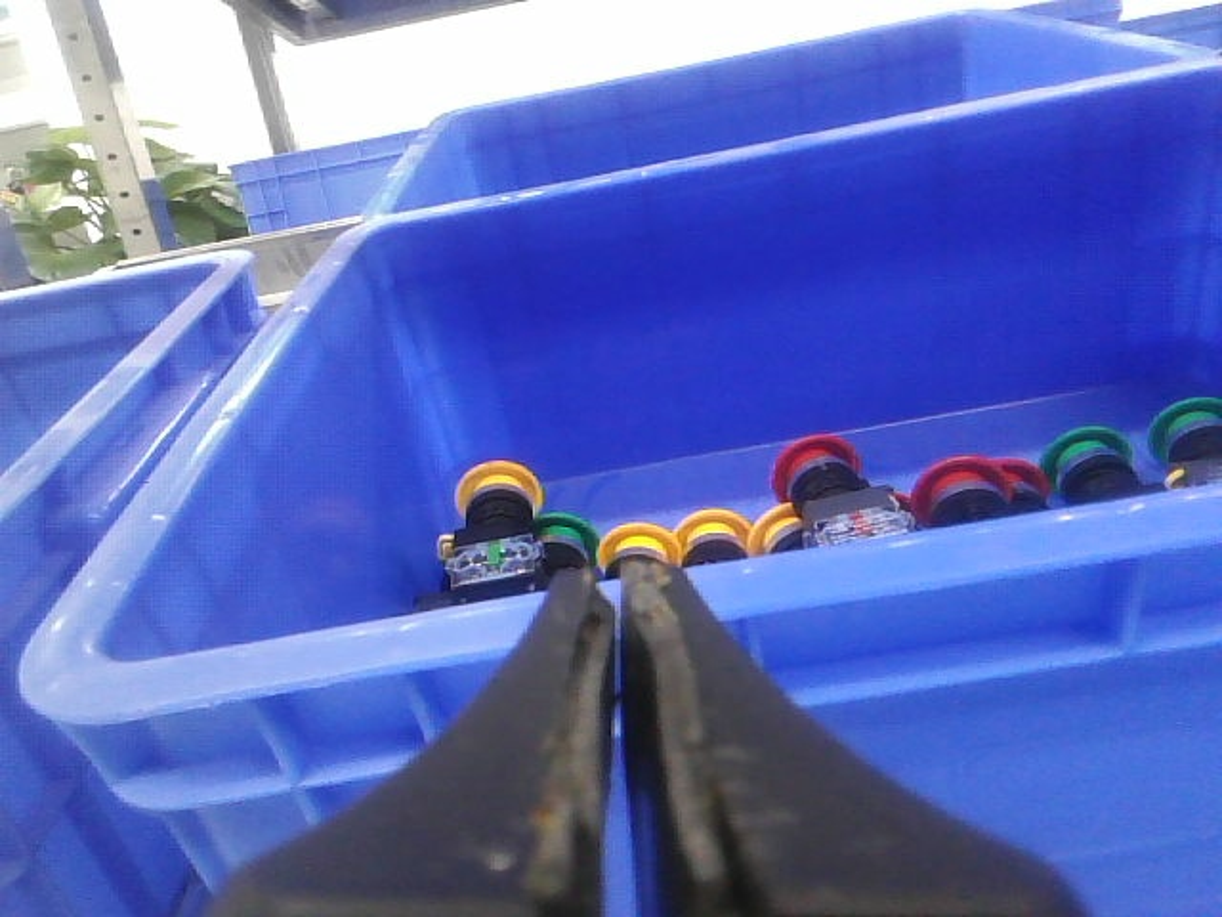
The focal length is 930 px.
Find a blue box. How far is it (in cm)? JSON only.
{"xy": [927, 67], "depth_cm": 73.3}
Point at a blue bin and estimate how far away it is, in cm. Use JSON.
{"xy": [90, 411], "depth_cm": 30.7}
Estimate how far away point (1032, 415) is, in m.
0.490
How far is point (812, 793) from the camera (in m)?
0.064
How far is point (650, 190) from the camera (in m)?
0.445
